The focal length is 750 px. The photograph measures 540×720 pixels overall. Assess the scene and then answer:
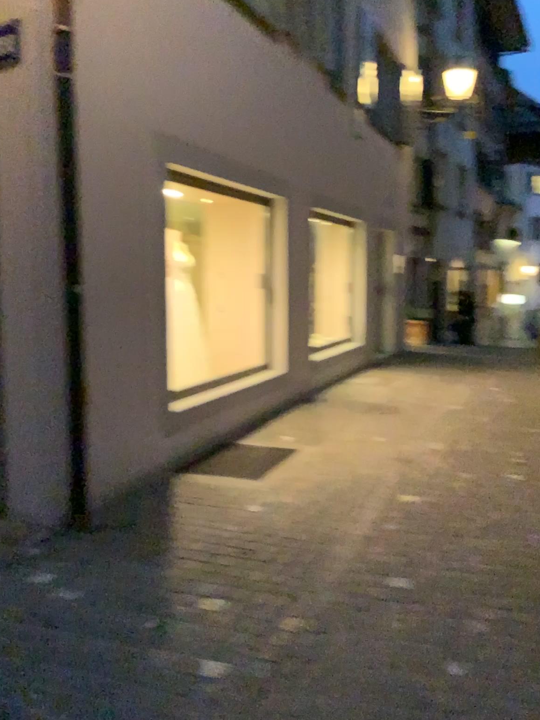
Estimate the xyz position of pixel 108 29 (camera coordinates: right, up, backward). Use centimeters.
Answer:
(-95, 193, -432)

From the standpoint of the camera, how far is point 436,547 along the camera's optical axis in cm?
358

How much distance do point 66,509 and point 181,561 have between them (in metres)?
0.90

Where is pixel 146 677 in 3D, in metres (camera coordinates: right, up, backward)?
(-0.41, -1.05, -2.50)

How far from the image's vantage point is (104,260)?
173 inches

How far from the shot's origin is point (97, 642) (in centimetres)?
270

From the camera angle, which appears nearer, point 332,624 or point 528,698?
point 528,698

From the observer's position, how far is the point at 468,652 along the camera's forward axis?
8.59ft

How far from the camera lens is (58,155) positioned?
3.98m

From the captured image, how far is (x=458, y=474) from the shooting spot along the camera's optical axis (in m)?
4.75

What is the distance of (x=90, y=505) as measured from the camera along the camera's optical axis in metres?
4.26

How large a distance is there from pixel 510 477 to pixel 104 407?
250 cm

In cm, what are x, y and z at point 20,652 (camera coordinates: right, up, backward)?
(-86, -101, -261)

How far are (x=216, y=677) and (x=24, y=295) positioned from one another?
84.7 inches

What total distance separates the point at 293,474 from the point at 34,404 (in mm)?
1831

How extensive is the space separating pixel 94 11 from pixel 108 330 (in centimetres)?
181

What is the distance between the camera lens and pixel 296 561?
137 inches

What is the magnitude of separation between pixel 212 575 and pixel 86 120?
2558mm

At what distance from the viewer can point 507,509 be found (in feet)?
13.3
